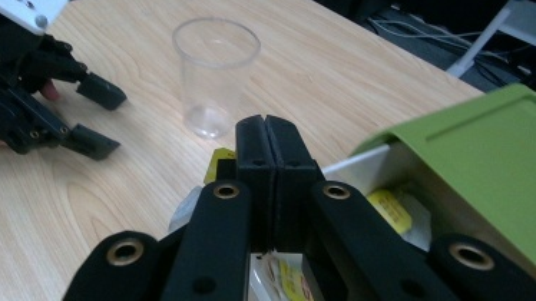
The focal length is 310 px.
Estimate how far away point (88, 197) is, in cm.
24.4
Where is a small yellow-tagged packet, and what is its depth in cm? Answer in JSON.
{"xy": [383, 199], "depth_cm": 19.8}
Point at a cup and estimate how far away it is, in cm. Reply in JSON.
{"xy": [215, 45], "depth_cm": 28.5}
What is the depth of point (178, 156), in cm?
28.3
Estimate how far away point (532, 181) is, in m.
0.146
